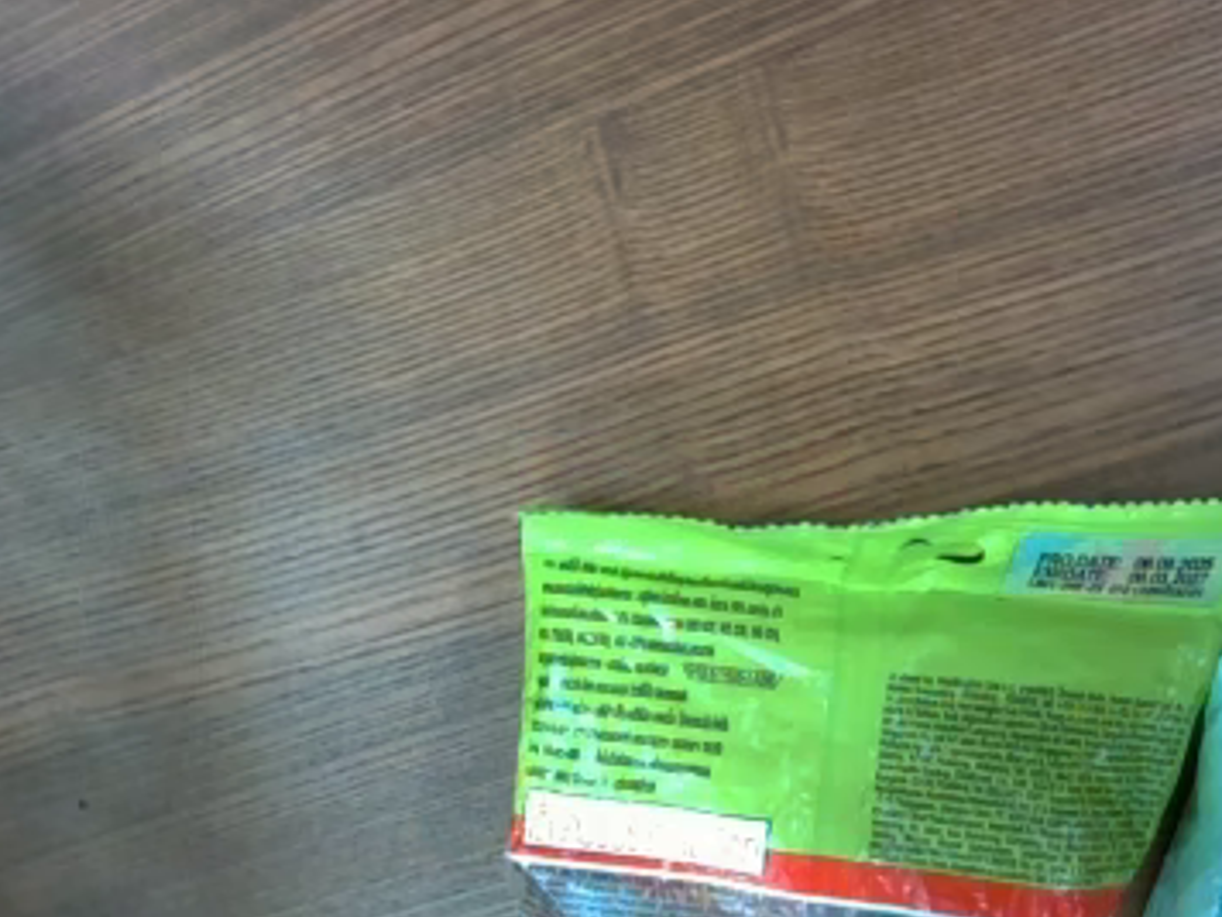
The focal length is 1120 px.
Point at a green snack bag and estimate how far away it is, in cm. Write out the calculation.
Location: (856, 712)
Edges: (512, 826), (1135, 872)
Size in pixels = sqrt((1135 - 512)^2 + (872 - 826)^2) = 625 px
Physical size ≈ 12.3 cm
Distance = focal length * physical size / size in pixels = 1120 * 12.3 / 625 = 22.0 cm
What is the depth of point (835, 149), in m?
0.235
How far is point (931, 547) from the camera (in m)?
0.216
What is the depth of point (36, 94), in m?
0.257
